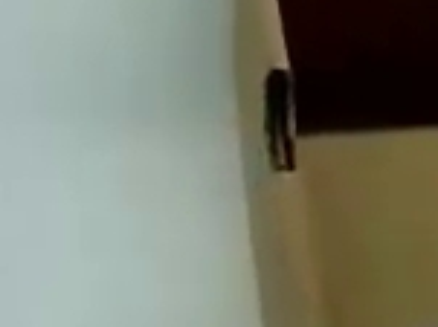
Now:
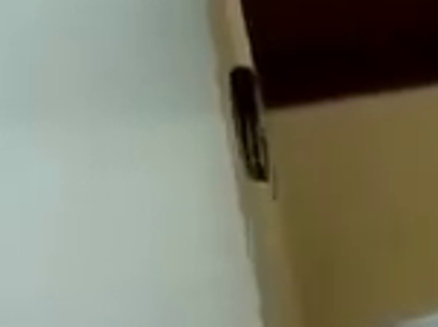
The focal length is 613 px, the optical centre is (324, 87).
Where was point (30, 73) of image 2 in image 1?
[53, 83]
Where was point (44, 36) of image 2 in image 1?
[70, 49]
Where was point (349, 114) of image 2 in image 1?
[361, 148]
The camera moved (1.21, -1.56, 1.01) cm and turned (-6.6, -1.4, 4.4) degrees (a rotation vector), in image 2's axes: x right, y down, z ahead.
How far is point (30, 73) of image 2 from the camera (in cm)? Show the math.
In image 1: (53, 83)
Lens distortion: too large to triangulate
Depth by eye: about 23.6 cm
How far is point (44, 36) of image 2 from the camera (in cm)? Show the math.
In image 1: (70, 49)
Lens distortion: too large to triangulate
Depth by eye: about 24.6 cm
